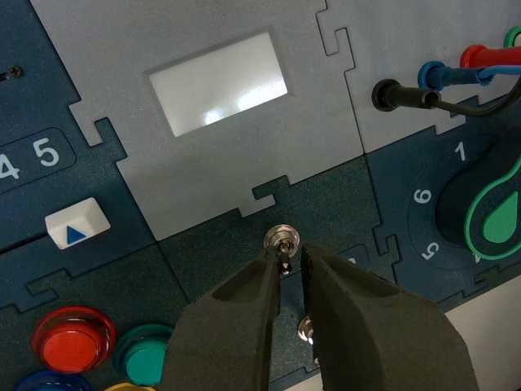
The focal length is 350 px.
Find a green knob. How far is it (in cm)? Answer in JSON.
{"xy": [501, 214], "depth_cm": 16.2}
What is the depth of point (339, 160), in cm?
15.7
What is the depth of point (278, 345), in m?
0.181
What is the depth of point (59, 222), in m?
0.126
